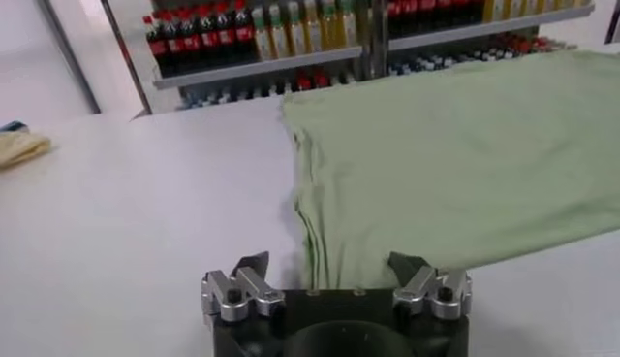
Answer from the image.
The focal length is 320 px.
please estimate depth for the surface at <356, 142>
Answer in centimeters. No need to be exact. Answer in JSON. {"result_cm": 42}
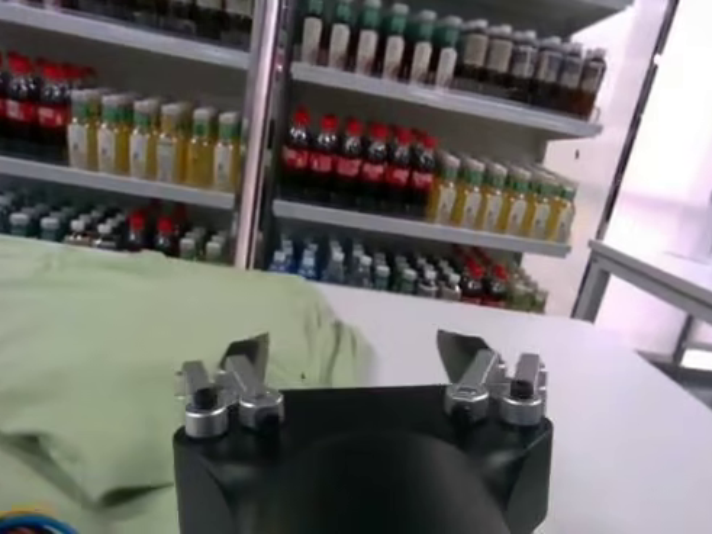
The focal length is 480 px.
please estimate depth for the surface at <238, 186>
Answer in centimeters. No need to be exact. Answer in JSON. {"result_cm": 119}
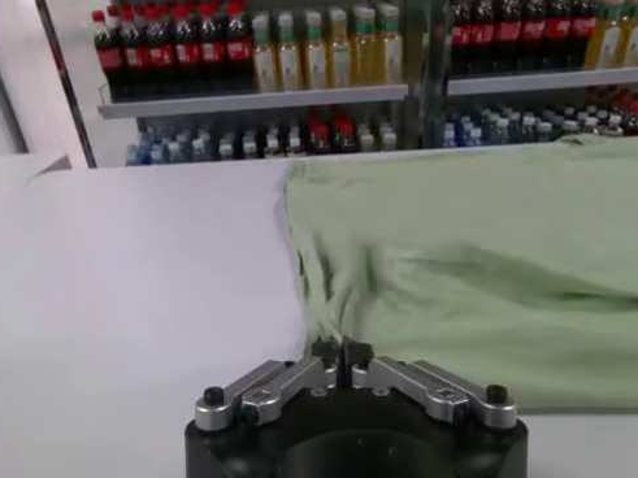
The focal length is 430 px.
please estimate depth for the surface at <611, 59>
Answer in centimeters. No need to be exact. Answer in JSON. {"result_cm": 126}
